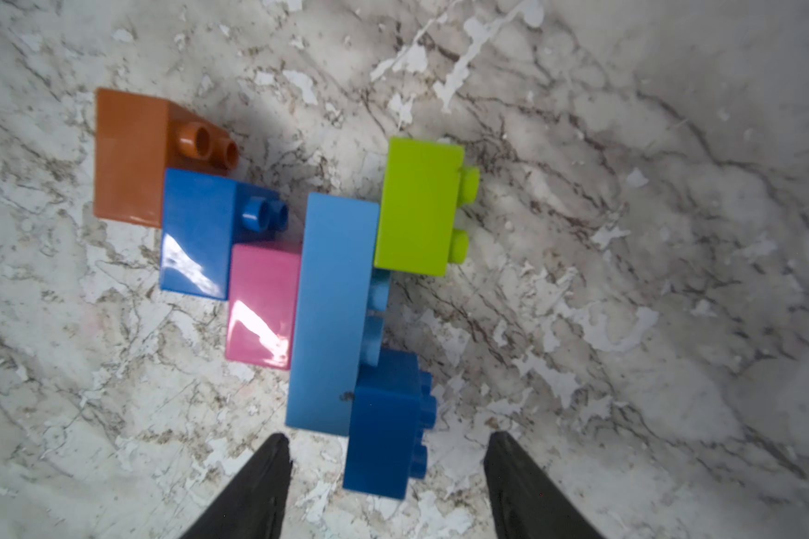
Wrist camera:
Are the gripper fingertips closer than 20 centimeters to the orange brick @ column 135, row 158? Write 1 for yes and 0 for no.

1

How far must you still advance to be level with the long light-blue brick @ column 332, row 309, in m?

About 0.012 meters

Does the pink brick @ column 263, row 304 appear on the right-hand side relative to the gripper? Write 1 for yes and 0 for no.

0

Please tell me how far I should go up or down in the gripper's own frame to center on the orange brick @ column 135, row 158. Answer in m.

Up: 0.077 meters

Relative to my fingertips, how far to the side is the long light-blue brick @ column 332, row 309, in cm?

Left: 1.4 centimeters

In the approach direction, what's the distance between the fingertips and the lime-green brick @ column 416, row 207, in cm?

About 1.9 centimeters

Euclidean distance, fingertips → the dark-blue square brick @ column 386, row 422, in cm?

About 1.2 centimeters

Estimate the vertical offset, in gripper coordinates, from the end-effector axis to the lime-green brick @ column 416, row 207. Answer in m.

Up: 0.066 meters

